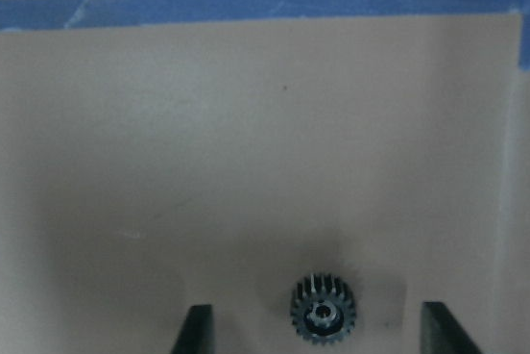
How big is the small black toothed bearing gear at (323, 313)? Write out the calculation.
Physical span: about 2.3 cm
Edge pixels: (323, 273), (323, 343)
Span in the image = 343 - 273 = 70 px
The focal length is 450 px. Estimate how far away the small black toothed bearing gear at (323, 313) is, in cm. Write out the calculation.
Depth = focal length * physical span / span in the image = 450 * 2.3 / 70 = 14.8 cm
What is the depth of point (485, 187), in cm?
14.6
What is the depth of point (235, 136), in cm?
14.4
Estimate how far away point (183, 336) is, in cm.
12.9
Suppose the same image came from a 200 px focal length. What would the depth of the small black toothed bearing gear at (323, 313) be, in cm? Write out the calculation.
Depth = focal length * physical span / span in the image = 200 * 2.3 / 70 = 6.6 cm
